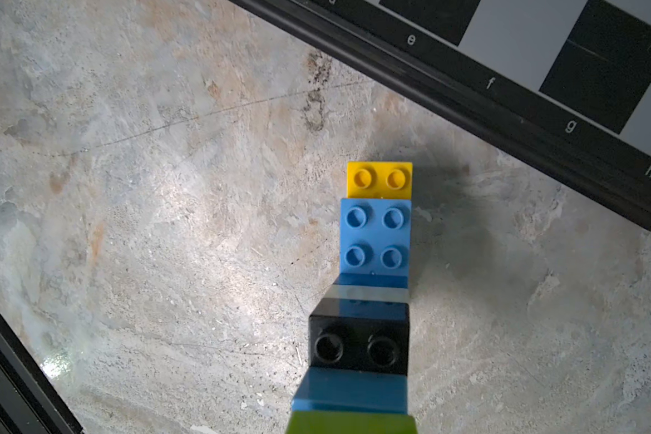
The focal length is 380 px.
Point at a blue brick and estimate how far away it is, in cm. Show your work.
Location: (334, 389)
Opposite edges: (298, 389), (406, 392)
Size in pixels = sqrt((406 - 298)**2 + (392 - 389)**2) = 108 px
Physical size ~ 3.3 cm
Distance from the camera = focal length * physical size / size in pixels = 380 * 3.3 / 108 = 11.6 cm
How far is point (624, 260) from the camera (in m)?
0.213
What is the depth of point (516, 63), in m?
0.180
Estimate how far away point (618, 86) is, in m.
0.174
